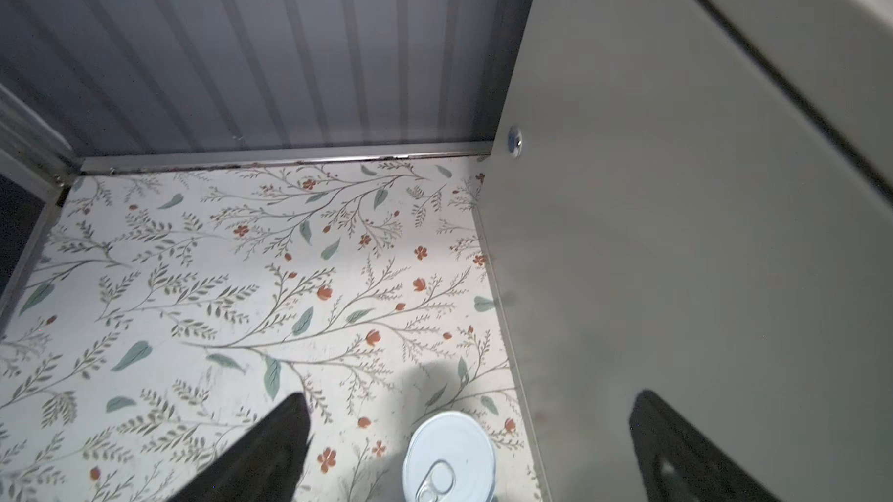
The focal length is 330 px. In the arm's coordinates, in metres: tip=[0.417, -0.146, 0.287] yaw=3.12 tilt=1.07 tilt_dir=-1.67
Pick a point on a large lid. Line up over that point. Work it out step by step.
Large lid: at (448, 477)
Going straight down, the gripper lands at: (430, 446)
Error right in the image ≈ 0.014 m
Error up in the image ≈ -0.019 m
Image right, in the arm's axes = (cos(yaw), sin(yaw)) = (cos(3.12), sin(3.12)) = (-1.000, 0.022)
Image up, in the arm's axes = (-sin(yaw), cos(yaw)) = (-0.022, -1.000)
Move = error right · image right + error up · image up = 0.014 · (-1.000, 0.022) + (-0.019) · (-0.022, -1.000) = (-0.014, 0.019) m
New position = tip + move = (0.417, -0.146) + (-0.014, 0.019) = (0.403, -0.127) m
Distance to move = √((-0.014)² + 0.019²) = 0.024 m
Lined up before moving (within 0.02 m)? 0.024 ≥ 0.02, so no
